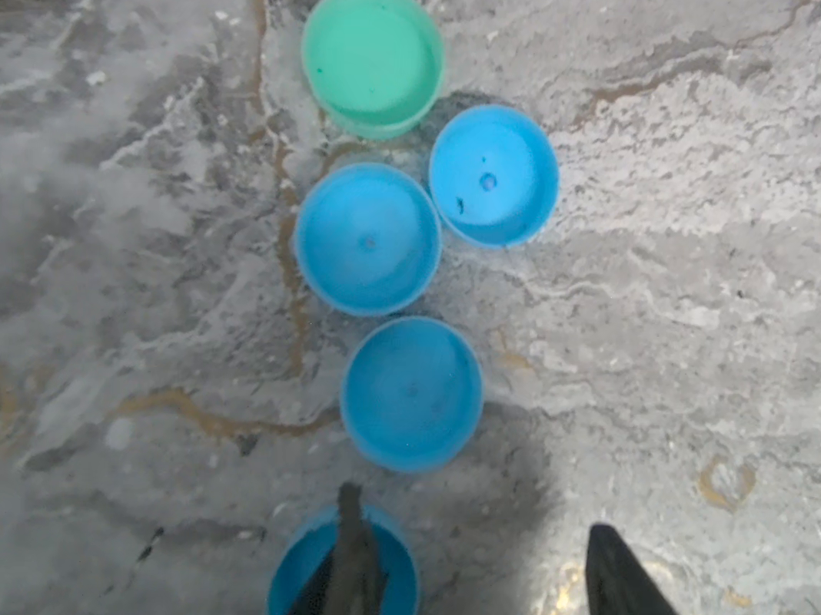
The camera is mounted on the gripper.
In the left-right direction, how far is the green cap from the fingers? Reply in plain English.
Something like 2.0 centimeters to the left.
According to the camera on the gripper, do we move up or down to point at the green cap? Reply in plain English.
Up, in the image.
